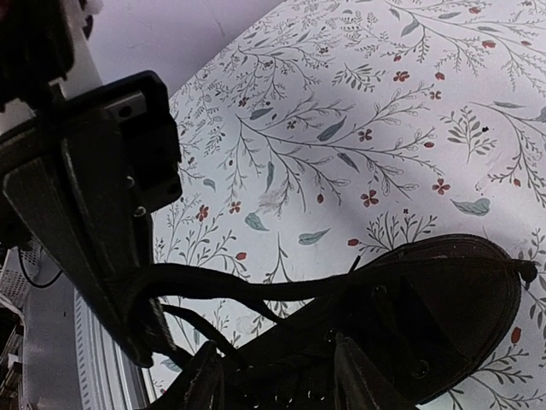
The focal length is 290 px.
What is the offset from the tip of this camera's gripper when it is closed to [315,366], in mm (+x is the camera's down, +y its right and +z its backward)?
(25, 18, -29)

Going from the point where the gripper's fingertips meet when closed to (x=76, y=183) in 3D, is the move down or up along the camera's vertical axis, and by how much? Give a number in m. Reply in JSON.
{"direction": "up", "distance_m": 0.059}

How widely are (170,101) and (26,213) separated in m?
0.53

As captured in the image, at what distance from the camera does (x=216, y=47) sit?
0.58 metres

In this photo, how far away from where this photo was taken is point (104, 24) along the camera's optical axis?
443 mm

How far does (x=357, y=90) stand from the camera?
270 millimetres

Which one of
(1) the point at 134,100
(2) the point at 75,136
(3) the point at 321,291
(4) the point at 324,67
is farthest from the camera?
(4) the point at 324,67

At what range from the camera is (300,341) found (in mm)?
144

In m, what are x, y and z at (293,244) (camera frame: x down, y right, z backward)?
(0.033, 0.016, -0.228)

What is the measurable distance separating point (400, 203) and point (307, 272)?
0.277 feet

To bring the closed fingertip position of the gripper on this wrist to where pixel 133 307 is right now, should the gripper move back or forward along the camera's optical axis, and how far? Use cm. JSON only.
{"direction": "back", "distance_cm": 1.8}

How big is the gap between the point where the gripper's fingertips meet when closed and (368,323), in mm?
57

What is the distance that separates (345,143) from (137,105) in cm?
18.3

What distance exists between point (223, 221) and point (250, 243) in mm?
45

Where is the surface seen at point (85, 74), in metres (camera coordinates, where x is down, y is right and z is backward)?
(-0.051, -0.075, -0.091)

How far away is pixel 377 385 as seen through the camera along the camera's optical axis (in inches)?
2.42

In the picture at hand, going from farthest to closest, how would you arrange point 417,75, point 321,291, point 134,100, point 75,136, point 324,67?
point 324,67
point 417,75
point 321,291
point 134,100
point 75,136

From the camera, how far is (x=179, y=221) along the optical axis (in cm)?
32.5

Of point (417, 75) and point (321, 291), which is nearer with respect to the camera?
point (321, 291)

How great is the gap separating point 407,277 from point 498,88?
19.0cm

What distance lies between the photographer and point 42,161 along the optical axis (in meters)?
0.08

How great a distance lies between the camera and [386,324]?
0.397 feet

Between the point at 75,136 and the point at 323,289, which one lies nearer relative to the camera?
the point at 75,136

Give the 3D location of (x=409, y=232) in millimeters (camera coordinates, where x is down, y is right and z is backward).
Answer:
(20, 91, -182)

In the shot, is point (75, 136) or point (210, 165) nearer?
point (75, 136)

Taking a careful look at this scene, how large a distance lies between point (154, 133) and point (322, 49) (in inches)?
11.64

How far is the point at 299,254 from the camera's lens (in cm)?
22.1
